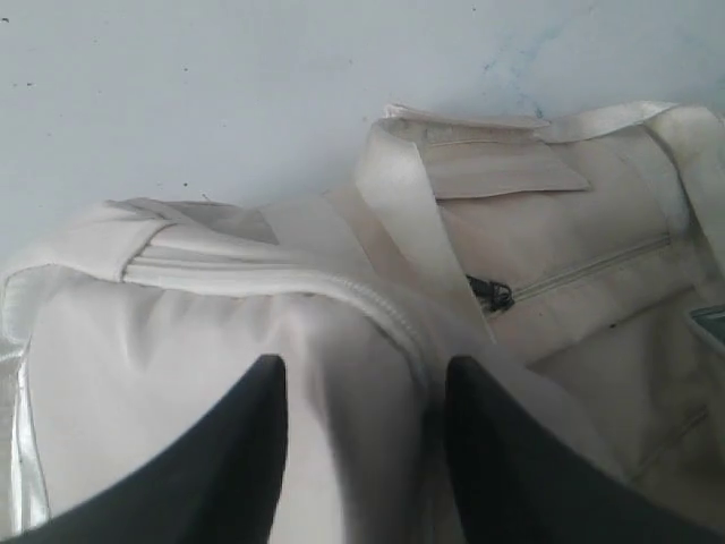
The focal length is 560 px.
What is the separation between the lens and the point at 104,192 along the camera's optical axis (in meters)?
0.319

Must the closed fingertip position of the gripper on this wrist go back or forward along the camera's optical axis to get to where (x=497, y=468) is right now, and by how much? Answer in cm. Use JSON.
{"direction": "back", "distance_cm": 3.8}

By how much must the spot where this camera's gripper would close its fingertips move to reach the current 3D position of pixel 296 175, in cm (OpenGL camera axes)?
(-4.2, 7.7, -23.0)

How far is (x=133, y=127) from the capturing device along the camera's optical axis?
34.1 centimetres

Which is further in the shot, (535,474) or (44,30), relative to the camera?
(44,30)

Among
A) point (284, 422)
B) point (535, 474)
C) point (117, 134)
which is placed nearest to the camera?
point (535, 474)

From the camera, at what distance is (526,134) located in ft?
1.202

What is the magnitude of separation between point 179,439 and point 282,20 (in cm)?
36.1

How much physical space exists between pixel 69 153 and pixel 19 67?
0.072 meters

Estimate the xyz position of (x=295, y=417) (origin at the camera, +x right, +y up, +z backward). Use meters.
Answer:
(-0.014, -0.037, -0.122)

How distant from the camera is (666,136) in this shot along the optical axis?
36.9cm

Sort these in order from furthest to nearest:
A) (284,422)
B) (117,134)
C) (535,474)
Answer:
(117,134)
(284,422)
(535,474)

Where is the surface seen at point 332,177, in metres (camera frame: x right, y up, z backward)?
(-0.018, 0.045, -0.355)

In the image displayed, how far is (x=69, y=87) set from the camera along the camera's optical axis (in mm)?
346

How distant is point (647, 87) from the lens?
442mm

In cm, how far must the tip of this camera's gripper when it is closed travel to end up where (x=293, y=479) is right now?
2.4

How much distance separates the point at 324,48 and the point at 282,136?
3.11 inches

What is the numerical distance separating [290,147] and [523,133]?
15.2 cm

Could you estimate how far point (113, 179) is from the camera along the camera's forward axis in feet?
1.061

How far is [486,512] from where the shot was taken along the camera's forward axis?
0.089 m

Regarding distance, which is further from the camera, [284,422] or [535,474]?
[284,422]

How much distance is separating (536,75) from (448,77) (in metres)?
0.071

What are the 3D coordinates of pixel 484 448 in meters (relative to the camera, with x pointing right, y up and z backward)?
(0.020, -0.032, -0.089)

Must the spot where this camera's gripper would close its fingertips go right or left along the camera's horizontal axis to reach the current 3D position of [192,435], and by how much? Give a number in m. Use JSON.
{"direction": "left", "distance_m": 0.027}

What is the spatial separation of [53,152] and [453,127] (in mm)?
237

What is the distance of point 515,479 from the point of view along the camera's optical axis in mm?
73

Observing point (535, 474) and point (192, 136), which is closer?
point (535, 474)
